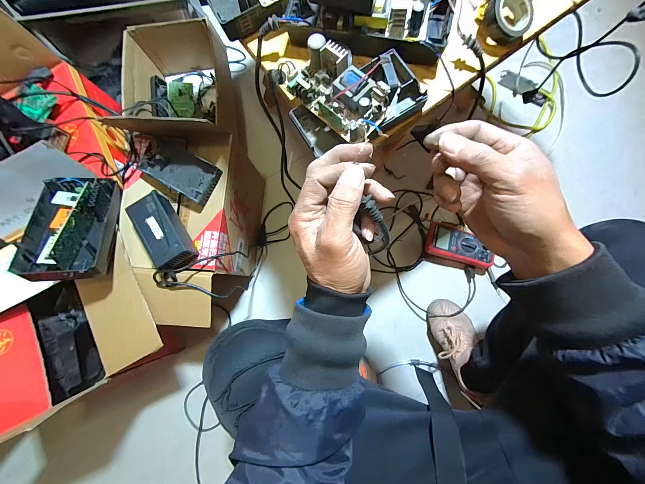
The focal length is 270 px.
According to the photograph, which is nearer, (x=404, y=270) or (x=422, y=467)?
(x=422, y=467)

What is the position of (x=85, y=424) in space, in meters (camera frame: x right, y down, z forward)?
(-0.718, 0.553, 0.829)

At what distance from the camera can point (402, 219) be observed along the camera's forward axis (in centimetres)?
82.6

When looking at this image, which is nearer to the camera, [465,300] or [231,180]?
[231,180]

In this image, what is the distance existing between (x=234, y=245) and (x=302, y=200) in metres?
0.485

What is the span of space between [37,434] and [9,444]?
3.74 inches

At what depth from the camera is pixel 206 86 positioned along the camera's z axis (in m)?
0.924

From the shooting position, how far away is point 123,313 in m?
0.568

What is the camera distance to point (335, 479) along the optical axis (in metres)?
0.245

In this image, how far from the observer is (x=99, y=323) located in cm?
57.6

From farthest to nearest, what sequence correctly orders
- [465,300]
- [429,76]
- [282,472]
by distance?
1. [465,300]
2. [429,76]
3. [282,472]

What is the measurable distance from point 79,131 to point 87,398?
752 mm

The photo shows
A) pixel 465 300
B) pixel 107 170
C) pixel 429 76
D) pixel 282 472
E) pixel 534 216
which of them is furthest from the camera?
pixel 465 300

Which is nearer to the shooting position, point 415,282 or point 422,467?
point 422,467

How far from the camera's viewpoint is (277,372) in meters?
0.262

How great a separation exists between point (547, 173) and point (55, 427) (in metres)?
1.279

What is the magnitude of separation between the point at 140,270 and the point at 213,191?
0.226 metres

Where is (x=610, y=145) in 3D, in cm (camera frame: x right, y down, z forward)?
(85.3, -28.5, 81.0)

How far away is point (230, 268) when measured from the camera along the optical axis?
668 millimetres

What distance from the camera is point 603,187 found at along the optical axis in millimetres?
815

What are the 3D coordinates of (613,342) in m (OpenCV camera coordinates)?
(0.229, 0.079, 0.216)

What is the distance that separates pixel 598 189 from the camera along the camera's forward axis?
0.818 meters

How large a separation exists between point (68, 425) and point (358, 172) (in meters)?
1.160
